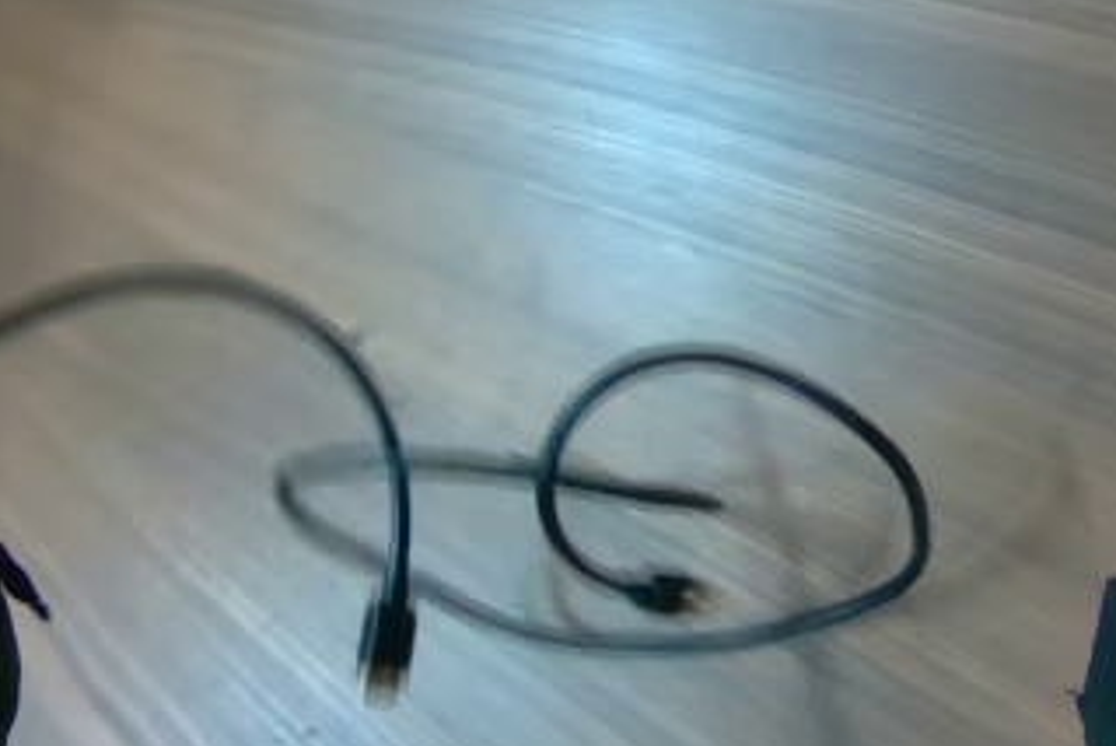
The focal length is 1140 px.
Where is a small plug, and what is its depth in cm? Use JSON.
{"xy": [390, 625], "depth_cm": 49.7}
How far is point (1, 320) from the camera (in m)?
0.70
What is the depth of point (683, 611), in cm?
42.1
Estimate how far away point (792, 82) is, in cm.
42.9
